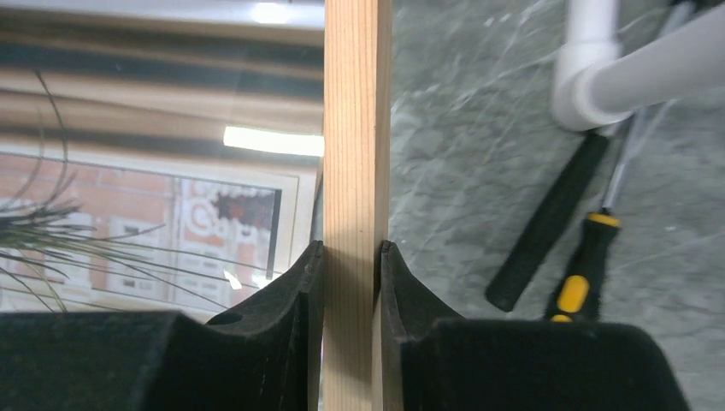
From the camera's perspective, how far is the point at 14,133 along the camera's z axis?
0.294 meters

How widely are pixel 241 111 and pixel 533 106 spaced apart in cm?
20.2

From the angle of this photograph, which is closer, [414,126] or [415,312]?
[415,312]

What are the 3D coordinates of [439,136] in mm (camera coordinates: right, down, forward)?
(48, -46, 255)

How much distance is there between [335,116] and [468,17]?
0.167 m

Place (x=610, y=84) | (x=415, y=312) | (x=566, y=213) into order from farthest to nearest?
(x=566, y=213) → (x=610, y=84) → (x=415, y=312)

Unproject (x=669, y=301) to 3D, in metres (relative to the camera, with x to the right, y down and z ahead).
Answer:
(0.199, 0.065, 0.243)

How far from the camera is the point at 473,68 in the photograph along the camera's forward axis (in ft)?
0.815

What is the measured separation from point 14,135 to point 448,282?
0.358 meters

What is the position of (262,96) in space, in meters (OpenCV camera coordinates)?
(-0.076, -0.077, 0.264)

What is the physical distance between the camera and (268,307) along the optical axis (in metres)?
0.081

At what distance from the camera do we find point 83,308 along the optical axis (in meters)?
0.300

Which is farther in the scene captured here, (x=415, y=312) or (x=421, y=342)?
(x=415, y=312)

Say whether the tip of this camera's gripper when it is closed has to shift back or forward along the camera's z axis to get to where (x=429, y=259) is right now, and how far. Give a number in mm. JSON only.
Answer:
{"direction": "forward", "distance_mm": 113}

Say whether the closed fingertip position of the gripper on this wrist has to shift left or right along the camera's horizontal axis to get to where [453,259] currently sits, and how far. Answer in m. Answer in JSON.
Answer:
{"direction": "right", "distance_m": 0.065}

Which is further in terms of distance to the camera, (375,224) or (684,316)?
(684,316)

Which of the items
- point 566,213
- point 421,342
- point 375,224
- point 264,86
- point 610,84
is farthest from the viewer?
point 264,86

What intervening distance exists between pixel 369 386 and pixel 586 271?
0.167m

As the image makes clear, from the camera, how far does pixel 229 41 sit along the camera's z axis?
0.869ft

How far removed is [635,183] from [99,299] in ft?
1.341

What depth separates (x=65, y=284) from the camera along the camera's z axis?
0.993ft

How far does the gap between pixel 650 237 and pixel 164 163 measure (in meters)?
0.345

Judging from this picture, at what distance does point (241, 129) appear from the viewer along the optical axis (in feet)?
0.880

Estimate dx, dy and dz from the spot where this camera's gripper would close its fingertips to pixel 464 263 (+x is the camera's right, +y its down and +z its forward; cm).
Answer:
(7.2, 2.3, 11.0)

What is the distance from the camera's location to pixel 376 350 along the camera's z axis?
131mm

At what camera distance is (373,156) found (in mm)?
129

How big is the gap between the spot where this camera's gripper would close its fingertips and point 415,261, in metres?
0.123
